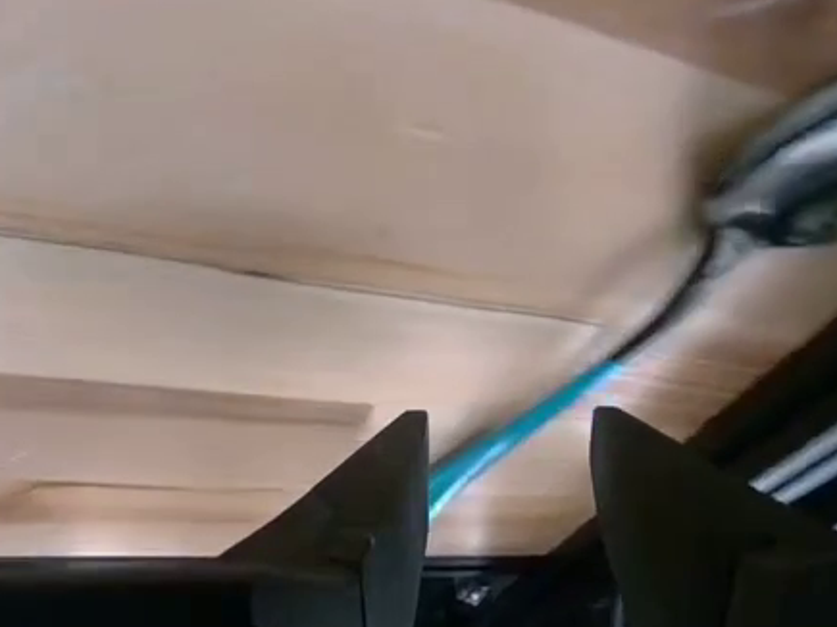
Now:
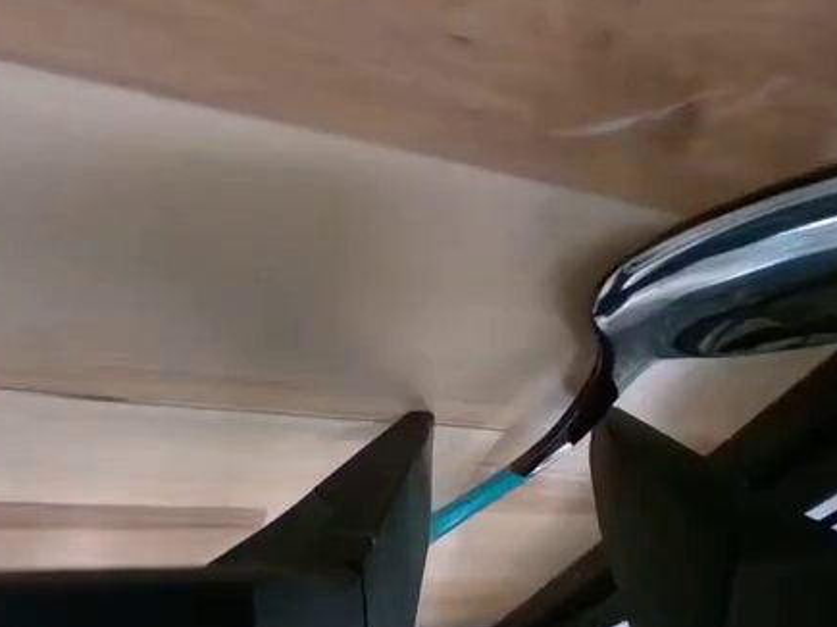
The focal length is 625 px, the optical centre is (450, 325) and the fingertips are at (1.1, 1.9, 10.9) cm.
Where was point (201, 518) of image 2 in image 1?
[313, 413]
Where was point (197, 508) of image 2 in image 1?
[311, 402]
